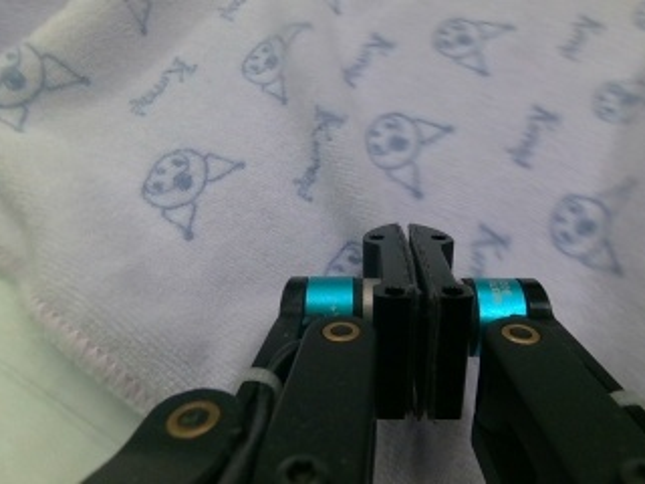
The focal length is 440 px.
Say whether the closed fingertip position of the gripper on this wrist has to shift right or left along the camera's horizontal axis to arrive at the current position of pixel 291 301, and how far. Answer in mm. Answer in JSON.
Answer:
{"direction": "left", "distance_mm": 26}

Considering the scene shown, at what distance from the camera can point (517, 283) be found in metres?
0.082

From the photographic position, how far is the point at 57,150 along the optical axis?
12.8 centimetres

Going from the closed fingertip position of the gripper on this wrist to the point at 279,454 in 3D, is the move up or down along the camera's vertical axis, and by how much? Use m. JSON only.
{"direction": "down", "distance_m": 0.017}

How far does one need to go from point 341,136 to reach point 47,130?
8.5 cm

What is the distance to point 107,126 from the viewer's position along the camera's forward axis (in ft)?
0.451

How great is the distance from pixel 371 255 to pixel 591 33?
0.457ft

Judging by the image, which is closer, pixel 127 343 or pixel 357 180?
pixel 127 343

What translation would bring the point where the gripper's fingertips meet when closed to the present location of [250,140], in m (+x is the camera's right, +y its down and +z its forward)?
(-0.041, -0.038, 0.021)

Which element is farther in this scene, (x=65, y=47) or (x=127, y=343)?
(x=65, y=47)

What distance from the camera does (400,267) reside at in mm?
86

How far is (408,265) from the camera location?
0.089 meters

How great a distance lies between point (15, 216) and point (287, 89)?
85 millimetres

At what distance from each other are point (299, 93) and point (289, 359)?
9.6cm

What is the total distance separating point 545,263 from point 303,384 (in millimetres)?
76

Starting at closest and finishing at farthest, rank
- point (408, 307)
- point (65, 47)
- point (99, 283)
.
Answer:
point (408, 307) → point (99, 283) → point (65, 47)

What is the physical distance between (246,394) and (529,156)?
109 mm

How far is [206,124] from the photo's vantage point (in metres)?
0.137

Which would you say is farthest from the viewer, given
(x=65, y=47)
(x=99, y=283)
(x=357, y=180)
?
(x=65, y=47)

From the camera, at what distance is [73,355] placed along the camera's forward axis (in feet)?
0.362

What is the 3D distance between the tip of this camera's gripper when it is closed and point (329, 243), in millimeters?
19

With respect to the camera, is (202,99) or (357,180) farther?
(202,99)

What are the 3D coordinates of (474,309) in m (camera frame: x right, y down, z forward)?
(0.028, 0.012, 0.078)

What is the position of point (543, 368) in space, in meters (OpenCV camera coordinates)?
(0.032, 0.019, 0.061)

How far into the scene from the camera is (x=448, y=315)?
75mm

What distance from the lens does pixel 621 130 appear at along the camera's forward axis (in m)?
0.134

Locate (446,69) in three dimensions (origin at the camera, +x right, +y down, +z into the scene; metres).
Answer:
(0.045, -0.062, 0.153)
